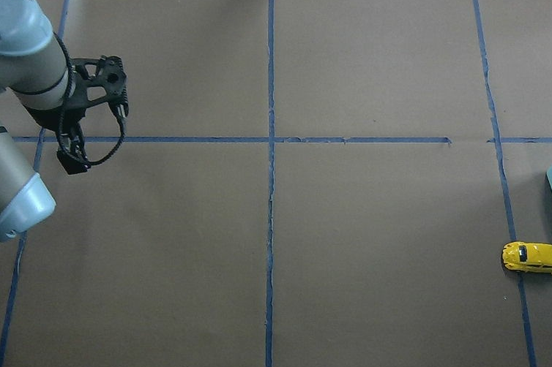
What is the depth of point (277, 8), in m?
0.996
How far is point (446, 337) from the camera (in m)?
0.784
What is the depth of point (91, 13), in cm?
98.2
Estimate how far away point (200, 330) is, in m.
0.785
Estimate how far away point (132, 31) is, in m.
0.978
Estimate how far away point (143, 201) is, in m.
0.858
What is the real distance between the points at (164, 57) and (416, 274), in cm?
59.8
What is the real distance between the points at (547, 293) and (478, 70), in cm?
41.9
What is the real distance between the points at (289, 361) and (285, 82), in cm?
48.9
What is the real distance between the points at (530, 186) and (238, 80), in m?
0.543
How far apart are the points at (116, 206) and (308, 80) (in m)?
0.408
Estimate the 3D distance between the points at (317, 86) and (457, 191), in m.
0.311
